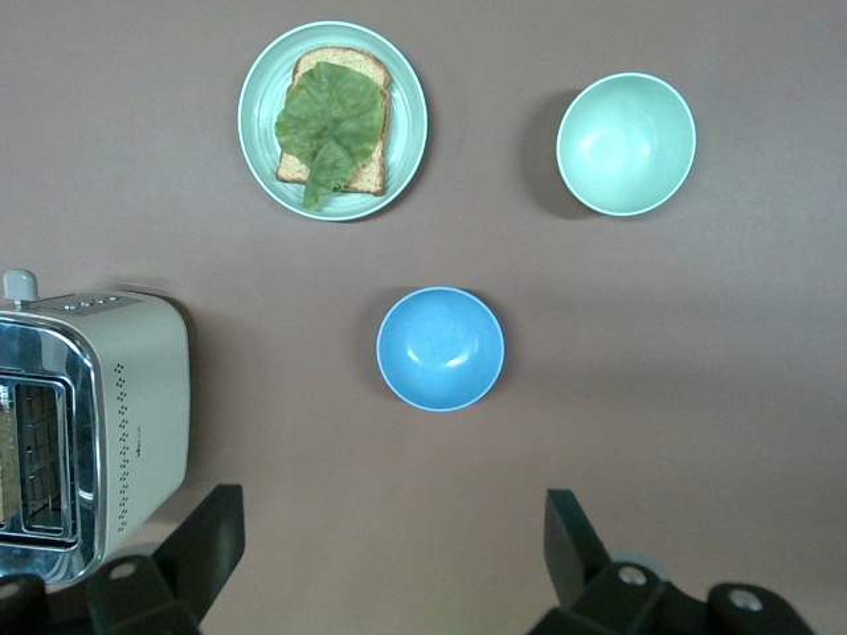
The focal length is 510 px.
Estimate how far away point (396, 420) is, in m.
0.615
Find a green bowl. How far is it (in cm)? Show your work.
Position in the image: (627, 135)
Opposite edges: (625, 73), (625, 214)
Size in the image = 214 - 73 = 141 px
Actual size ≈ 13.6 cm
Depth = focal length * actual size / size in the image = 510 * 13.6 / 141 = 49.2 cm
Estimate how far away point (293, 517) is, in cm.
64.1
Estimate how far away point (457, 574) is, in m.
0.644
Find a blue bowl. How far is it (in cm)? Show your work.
Position in the image: (440, 340)
Opposite edges: (376, 349), (503, 349)
Size in the image = 503 - 376 = 127 px
Actual size ≈ 13.8 cm
Depth = focal length * actual size / size in the image = 510 * 13.8 / 127 = 55.4 cm
